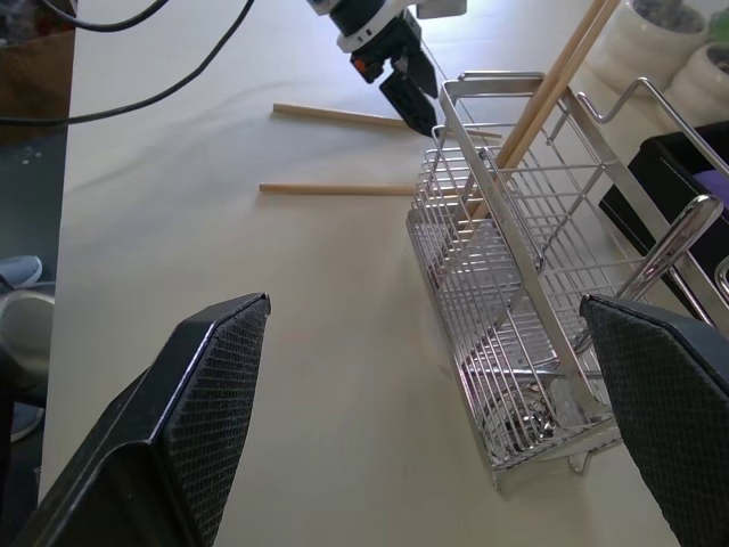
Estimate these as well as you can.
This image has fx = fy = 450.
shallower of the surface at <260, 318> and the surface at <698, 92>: The surface at <260, 318>.
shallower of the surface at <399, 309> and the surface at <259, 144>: The surface at <399, 309>.
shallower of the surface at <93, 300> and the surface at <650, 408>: The surface at <650, 408>.
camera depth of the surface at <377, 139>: 44.3 cm.
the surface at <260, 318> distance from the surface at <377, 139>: 37.5 cm.
